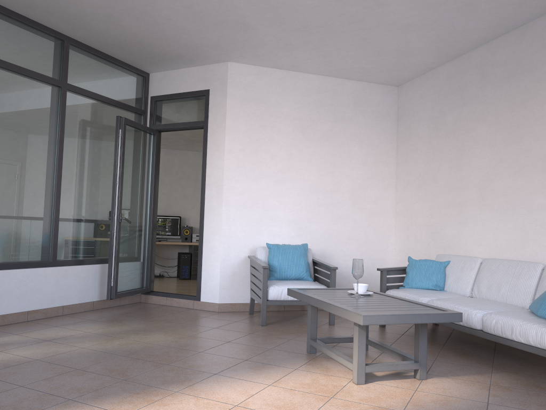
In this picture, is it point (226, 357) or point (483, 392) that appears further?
point (226, 357)

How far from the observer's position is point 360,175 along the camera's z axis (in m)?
6.02

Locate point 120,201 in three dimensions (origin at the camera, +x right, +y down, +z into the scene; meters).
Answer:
(-1.68, -0.04, 5.20)

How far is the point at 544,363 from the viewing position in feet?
12.0

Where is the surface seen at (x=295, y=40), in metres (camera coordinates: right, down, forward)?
(0.23, -1.69, 4.86)

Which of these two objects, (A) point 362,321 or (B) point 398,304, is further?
(B) point 398,304

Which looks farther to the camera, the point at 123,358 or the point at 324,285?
the point at 324,285

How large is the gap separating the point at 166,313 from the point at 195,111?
239 centimetres

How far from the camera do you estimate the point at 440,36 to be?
4622 mm

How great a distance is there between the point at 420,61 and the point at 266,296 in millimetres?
3111

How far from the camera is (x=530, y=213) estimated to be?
13.6 ft

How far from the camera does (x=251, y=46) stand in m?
5.06

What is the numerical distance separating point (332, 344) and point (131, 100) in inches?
149

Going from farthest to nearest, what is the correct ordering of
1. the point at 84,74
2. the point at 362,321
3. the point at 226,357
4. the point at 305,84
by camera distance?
the point at 305,84, the point at 84,74, the point at 226,357, the point at 362,321

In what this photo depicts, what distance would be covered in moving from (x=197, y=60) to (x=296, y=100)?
1275 millimetres

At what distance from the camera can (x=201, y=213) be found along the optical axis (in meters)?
5.57

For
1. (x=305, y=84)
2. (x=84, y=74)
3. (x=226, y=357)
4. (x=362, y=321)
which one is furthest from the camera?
(x=305, y=84)

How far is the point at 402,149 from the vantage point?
607 cm

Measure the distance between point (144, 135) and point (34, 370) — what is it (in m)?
3.29

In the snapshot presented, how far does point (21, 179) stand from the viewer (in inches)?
178

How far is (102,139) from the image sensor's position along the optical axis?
541 cm

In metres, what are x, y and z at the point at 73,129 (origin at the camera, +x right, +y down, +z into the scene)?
(-2.13, -0.80, 5.05)

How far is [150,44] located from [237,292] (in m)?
2.90
